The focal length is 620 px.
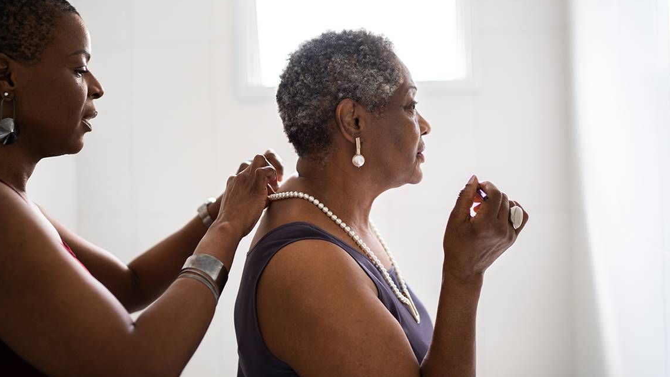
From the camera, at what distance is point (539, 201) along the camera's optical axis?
9.05ft

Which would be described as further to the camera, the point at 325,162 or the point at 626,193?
the point at 626,193

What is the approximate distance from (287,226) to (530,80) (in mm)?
1885

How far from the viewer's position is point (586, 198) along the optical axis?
2507 mm

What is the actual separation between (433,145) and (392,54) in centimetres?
144

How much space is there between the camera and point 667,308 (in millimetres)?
1597

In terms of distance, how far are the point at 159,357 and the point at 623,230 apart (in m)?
1.62

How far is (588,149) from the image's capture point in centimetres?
245

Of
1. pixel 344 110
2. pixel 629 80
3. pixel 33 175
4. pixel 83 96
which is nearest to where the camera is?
pixel 83 96

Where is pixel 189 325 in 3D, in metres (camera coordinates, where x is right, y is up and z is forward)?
(-0.23, -0.21, 0.98)

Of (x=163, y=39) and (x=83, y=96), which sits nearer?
(x=83, y=96)

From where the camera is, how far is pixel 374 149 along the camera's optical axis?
139 centimetres

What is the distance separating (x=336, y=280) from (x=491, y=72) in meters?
1.91

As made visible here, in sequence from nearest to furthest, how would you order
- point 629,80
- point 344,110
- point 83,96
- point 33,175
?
point 83,96, point 344,110, point 629,80, point 33,175

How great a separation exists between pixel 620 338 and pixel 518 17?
1415 mm

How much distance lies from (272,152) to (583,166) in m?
1.52

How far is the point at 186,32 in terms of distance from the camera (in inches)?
114

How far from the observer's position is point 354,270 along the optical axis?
117 cm

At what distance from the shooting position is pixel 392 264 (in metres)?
1.50

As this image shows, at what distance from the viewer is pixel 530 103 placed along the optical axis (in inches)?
108

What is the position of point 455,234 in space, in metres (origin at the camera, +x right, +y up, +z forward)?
(0.23, -0.09, 1.19)

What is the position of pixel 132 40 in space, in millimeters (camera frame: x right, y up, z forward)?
(-957, 701, 2932)

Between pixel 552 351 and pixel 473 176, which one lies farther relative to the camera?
pixel 552 351
